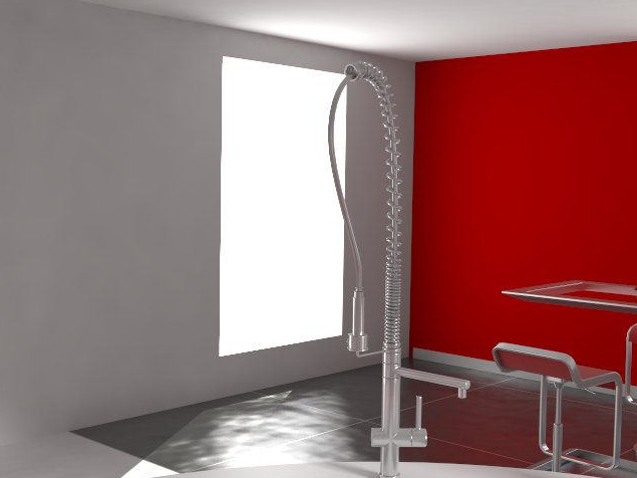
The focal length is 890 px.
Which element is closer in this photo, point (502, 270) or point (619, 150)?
point (619, 150)

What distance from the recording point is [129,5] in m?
5.46

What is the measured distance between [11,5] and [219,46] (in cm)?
153

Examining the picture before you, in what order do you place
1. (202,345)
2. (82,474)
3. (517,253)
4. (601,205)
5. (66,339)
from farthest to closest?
(517,253) → (601,205) → (202,345) → (66,339) → (82,474)

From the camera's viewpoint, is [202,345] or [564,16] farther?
[202,345]

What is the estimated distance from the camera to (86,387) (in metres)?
5.53

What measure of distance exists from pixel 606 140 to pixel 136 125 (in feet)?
11.2

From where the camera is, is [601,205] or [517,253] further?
[517,253]

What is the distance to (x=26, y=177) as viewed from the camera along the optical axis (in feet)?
16.9

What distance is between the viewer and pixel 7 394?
5.15m

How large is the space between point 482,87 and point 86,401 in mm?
3984

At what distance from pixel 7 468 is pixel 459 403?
3.06 m

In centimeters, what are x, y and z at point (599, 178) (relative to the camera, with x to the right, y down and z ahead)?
(210, -45, 662)

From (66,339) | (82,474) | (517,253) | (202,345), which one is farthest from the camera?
(517,253)

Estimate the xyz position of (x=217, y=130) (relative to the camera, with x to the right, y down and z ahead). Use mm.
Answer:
(-701, -754, 6169)

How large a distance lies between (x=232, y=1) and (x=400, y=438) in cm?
383

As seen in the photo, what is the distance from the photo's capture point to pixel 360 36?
21.2 feet

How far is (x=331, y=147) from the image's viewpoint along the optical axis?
180 cm

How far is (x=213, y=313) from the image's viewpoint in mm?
6240

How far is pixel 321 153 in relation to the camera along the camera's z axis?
7.33 meters

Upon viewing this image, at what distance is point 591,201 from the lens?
6.68 meters

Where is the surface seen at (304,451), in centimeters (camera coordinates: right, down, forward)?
(-8, 122, 511)

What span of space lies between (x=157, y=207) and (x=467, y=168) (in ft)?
9.24
